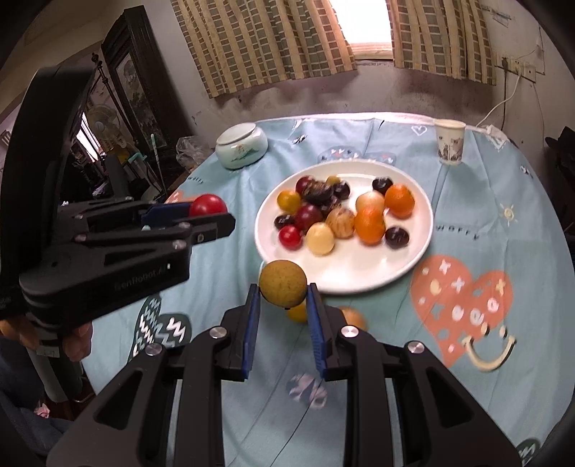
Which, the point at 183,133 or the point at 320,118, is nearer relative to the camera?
the point at 320,118

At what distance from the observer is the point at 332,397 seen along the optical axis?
176 millimetres

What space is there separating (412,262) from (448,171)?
253mm

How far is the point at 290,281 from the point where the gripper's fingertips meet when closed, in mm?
23

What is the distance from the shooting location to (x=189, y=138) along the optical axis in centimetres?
111.4

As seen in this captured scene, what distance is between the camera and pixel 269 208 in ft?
1.164

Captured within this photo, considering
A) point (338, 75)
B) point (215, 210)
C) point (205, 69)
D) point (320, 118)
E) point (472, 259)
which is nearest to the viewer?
point (215, 210)

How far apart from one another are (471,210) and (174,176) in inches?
73.67

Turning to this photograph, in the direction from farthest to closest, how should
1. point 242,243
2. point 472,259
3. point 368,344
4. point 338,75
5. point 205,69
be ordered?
point 205,69 > point 338,75 > point 242,243 > point 472,259 > point 368,344

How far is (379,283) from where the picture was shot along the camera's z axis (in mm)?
209

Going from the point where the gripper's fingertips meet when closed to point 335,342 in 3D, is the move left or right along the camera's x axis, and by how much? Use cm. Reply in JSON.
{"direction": "right", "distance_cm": 1.7}

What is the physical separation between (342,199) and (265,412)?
0.316 m

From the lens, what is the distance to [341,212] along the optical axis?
284 millimetres

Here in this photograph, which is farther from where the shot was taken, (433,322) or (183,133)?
(183,133)

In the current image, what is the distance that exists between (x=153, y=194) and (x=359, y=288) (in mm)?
2368

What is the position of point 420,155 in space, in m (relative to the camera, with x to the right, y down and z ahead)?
(0.283, -0.166, 0.377)

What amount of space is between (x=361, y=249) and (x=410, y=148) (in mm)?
292

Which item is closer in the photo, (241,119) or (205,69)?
(205,69)

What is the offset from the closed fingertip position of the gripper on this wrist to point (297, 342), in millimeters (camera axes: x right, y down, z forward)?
(14, 85, 99)

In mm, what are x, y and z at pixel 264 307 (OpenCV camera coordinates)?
(-25, 92, 268)

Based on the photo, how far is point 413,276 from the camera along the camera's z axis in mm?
232

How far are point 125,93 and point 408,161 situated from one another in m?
1.999

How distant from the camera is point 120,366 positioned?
243 mm

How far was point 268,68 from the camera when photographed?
84.8 cm

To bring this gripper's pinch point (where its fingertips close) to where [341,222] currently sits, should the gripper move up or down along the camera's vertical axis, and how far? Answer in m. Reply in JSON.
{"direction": "up", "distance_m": 0.052}

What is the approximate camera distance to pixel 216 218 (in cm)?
14.6

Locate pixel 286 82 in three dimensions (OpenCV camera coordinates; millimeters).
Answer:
(8, -818, 986)
